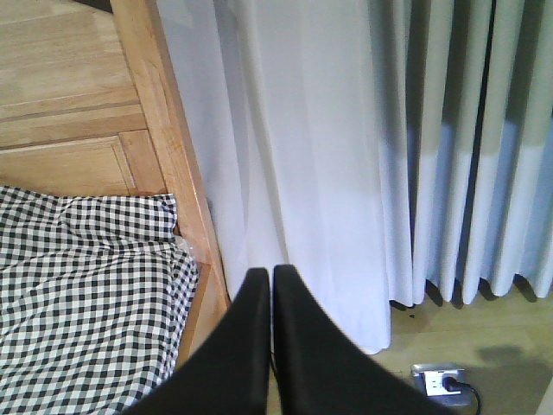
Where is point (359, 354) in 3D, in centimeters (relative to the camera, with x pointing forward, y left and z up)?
(7.5, -1.6, -2.9)

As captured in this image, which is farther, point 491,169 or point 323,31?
point 491,169

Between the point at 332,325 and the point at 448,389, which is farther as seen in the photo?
the point at 448,389

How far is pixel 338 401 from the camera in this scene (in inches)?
2.36

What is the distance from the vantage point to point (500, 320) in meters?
1.254

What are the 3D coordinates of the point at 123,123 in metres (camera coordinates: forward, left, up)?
(0.846, 0.284, 0.130)

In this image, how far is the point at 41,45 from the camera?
784 mm

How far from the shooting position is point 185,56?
0.919m

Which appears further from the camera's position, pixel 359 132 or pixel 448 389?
pixel 448 389

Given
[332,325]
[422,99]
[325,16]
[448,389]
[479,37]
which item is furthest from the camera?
[448,389]

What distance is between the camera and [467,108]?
3.255 feet

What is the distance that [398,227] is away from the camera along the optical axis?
1.159 m

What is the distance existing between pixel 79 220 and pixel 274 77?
49.4 centimetres

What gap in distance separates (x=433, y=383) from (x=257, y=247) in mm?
561

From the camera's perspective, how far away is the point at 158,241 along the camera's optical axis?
0.896 metres

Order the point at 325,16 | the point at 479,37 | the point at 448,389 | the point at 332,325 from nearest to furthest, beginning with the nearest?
the point at 332,325 < the point at 325,16 < the point at 479,37 < the point at 448,389

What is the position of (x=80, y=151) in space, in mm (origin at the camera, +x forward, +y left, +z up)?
(883, 382, 77)

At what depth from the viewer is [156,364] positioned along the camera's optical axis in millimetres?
643

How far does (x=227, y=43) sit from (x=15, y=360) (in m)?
0.690

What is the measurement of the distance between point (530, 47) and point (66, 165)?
1.034m

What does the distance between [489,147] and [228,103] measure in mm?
624

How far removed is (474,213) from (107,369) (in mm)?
933

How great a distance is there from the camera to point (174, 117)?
32.76 inches
